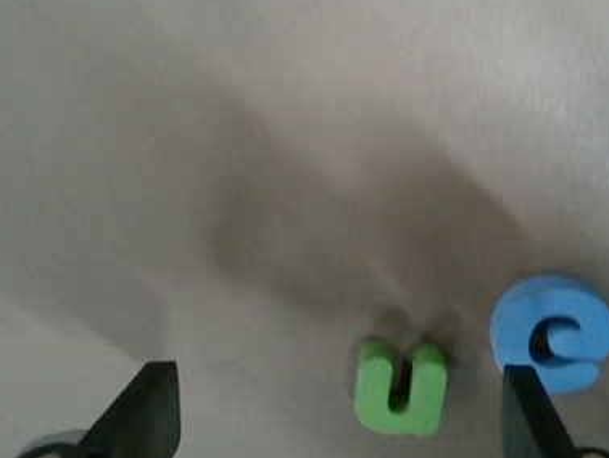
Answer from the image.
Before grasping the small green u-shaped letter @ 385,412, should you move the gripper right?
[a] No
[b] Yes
b
